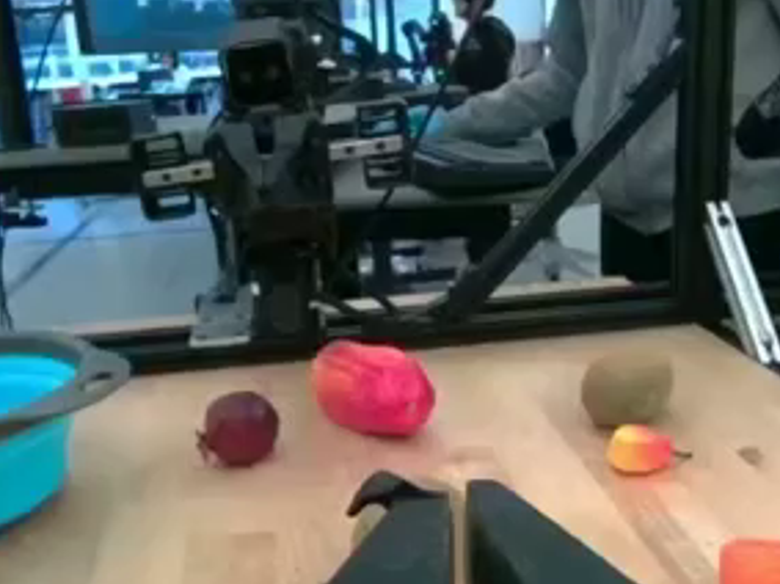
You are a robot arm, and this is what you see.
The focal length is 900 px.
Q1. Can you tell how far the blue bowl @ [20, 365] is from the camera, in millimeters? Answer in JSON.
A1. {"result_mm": 592}

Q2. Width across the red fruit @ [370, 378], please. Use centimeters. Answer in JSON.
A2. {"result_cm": 5.9}

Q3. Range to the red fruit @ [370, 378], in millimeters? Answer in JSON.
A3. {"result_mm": 589}

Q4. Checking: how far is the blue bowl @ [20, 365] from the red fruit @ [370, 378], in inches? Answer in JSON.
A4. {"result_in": 9.2}

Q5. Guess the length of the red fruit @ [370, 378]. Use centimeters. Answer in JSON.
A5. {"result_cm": 8.5}

